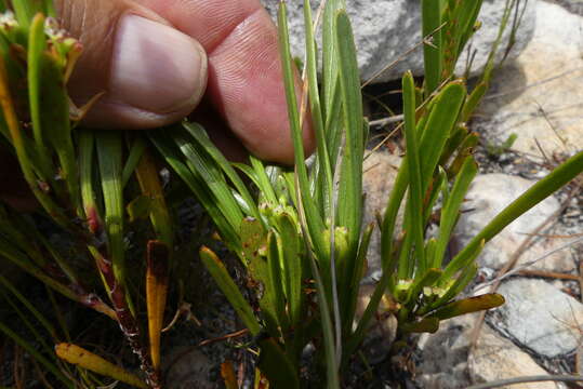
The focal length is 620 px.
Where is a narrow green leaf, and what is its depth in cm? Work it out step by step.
Position in the image: (297, 136)
Edge pixels: (280, 2), (319, 255)
Size in pixels = √((319 - 280)² + (255 - 2)²) = 256 px
True size ≈ 4.5 cm
Distance = focal length × true size / size in pixels = 620 × 4.5 / 256 = 10.9 cm
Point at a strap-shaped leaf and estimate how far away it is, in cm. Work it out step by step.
Position in the image: (352, 132)
Edge pixels: (343, 11), (354, 253)
Size in pixels = √((354 - 343)² + (253 - 11)²) = 242 px
True size ≈ 4.1 cm
Distance = focal length × true size / size in pixels = 620 × 4.1 / 242 = 10.5 cm
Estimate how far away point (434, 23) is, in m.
0.128
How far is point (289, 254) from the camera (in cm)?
10.2
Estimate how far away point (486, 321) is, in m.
0.148
